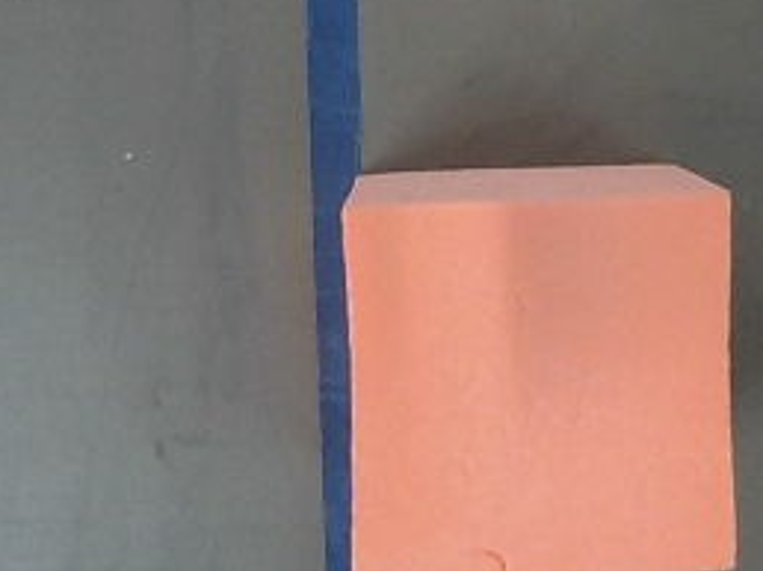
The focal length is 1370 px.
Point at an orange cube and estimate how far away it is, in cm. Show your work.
Location: (536, 309)
Opposite edges: (354, 380), (726, 371)
Apparent span = √((726 - 354)² + (380 - 371)²) = 372 px
Physical span ≈ 5.7 cm
Depth = focal length × physical span / apparent span = 1370 × 5.7 / 372 = 21.0 cm
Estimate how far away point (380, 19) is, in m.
0.265
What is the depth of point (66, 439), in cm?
27.0
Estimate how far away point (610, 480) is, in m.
0.213
